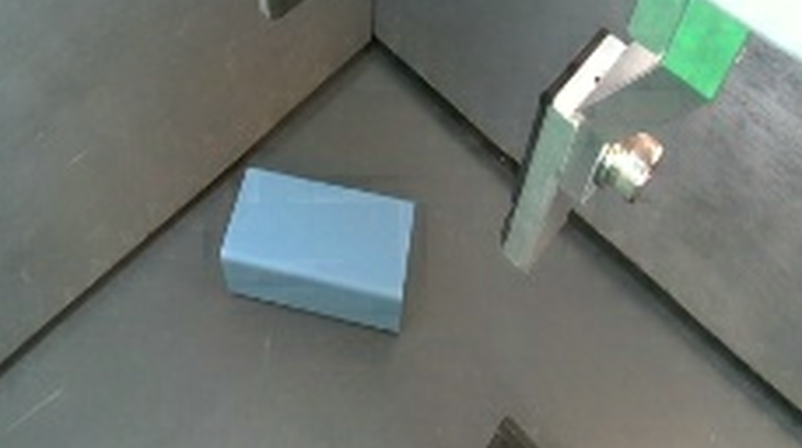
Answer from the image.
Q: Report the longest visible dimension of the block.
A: 99 millimeters
